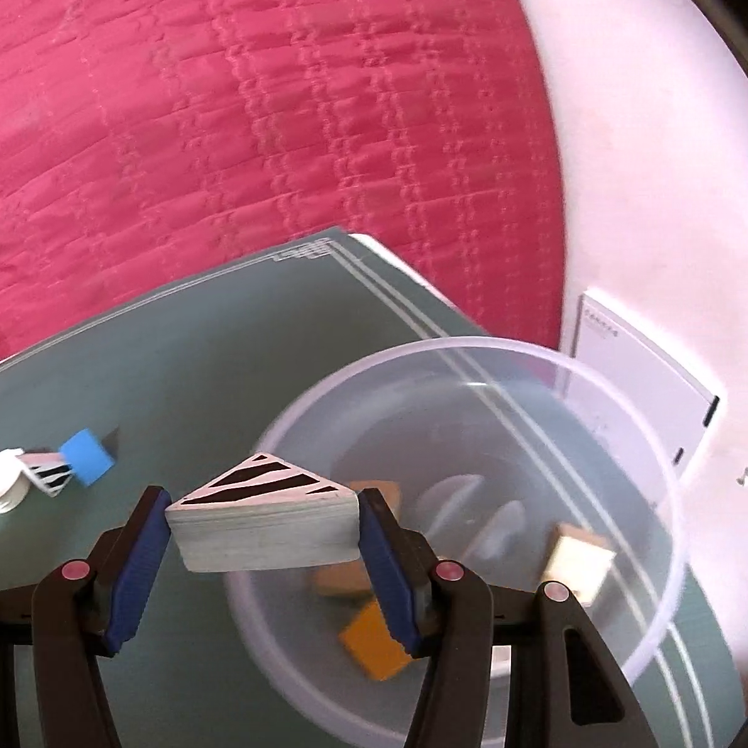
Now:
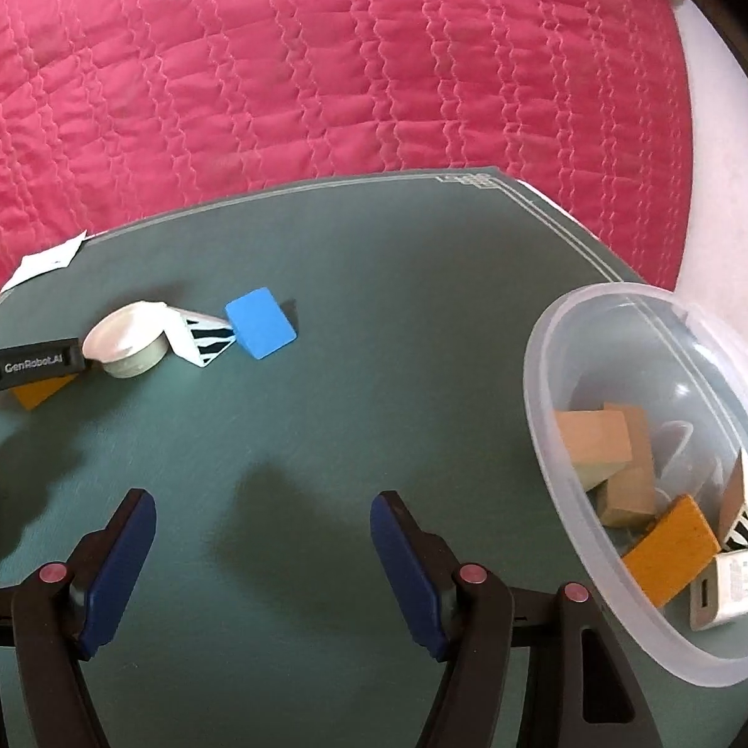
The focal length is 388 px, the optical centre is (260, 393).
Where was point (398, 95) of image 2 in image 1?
[228, 184]
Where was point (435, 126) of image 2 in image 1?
[269, 204]
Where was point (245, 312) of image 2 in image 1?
[73, 451]
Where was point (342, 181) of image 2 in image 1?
[190, 282]
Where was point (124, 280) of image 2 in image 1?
[12, 416]
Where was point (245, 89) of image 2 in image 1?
[94, 211]
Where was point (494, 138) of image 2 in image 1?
[330, 198]
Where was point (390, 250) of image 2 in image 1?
[204, 359]
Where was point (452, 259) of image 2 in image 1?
[254, 356]
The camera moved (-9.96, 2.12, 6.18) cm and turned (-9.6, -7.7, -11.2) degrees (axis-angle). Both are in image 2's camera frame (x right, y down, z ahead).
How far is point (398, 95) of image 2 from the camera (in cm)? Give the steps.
In image 1: (228, 184)
Lens distortion: too large to triangulate
Depth by eye: about 38.4 cm
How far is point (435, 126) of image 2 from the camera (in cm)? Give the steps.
In image 1: (269, 204)
Lens distortion: too large to triangulate
Depth by eye: about 40.4 cm
